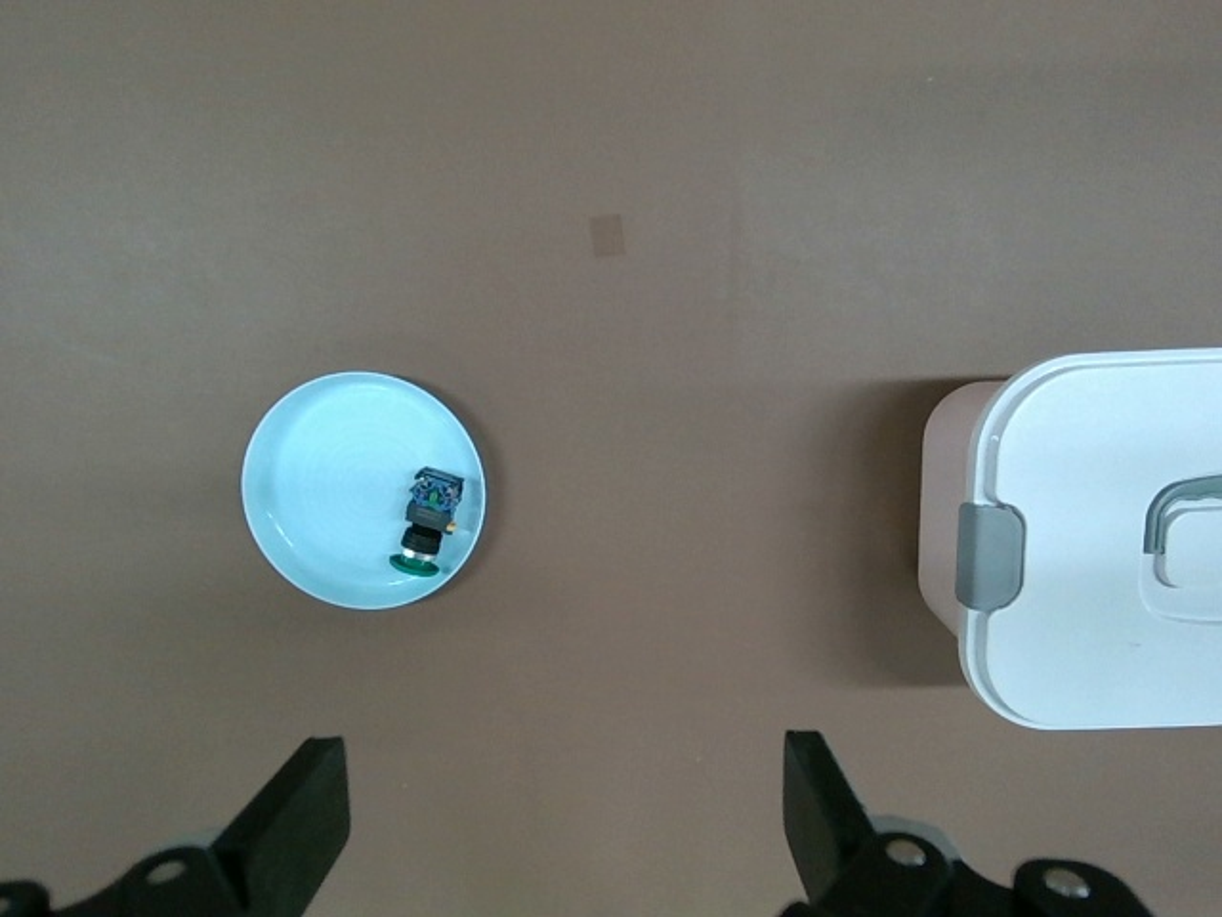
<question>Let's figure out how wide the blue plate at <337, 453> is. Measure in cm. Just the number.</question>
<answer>18.3</answer>
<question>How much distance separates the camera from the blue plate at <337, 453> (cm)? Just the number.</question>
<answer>57.4</answer>
